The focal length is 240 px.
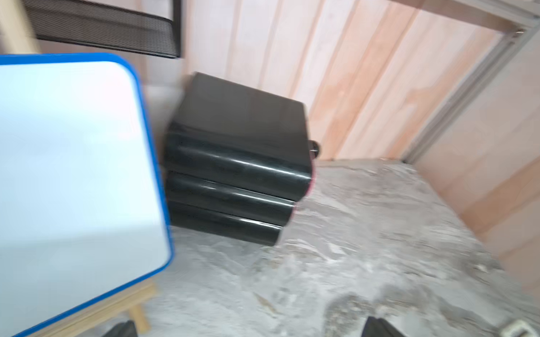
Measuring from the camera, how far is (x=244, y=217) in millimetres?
367

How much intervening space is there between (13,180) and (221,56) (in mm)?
340

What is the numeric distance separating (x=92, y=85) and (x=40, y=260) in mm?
130

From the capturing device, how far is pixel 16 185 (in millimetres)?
146

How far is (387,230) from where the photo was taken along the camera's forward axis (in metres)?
0.544

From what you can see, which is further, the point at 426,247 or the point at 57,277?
the point at 426,247

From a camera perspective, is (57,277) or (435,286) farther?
(435,286)

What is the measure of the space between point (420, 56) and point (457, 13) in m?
0.087

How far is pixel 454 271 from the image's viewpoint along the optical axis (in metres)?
0.522

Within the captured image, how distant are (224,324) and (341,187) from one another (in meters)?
0.396

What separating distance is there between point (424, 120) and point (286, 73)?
489 mm

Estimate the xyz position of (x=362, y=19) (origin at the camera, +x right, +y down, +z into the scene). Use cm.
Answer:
(16.9, -25.7, 49.3)

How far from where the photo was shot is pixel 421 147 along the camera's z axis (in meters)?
0.786

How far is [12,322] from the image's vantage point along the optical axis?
0.162 metres

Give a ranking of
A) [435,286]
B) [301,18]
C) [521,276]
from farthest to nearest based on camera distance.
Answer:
[521,276]
[435,286]
[301,18]

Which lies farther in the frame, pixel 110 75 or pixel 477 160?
pixel 477 160

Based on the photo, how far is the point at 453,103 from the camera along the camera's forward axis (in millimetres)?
714

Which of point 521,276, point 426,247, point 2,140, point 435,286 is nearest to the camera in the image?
point 2,140

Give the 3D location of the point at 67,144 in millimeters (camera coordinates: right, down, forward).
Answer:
(-148, -16, 166)

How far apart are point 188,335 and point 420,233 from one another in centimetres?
52.9

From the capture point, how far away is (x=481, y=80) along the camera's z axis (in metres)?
0.665

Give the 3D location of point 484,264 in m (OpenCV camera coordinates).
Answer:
(0.476, 0.203, 0.566)

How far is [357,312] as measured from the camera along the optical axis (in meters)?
0.391
